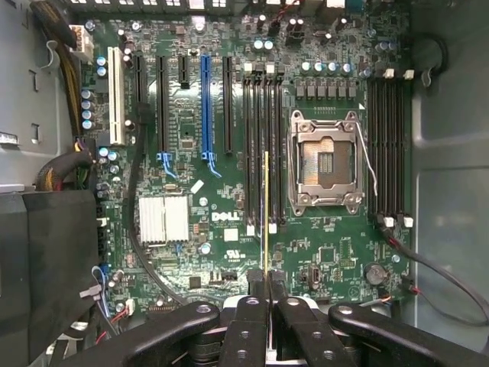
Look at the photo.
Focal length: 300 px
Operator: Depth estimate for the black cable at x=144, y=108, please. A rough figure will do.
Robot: Somewhere near 260 mm.
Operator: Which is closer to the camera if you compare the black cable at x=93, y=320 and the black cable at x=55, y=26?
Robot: It's the black cable at x=55, y=26.
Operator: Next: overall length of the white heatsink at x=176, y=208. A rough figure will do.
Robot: Somewhere around 42 mm.
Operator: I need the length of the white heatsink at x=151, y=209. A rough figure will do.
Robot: It measures roughly 43 mm.
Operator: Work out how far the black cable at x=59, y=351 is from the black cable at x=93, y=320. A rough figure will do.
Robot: Just about 30 mm.
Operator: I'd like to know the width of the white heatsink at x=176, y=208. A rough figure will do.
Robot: Approximately 21 mm.
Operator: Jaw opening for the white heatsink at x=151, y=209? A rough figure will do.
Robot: roughly 22 mm
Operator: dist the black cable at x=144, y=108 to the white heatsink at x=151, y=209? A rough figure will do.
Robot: 91 mm or so.
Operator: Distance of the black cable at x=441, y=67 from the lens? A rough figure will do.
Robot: Estimated at 268 mm.
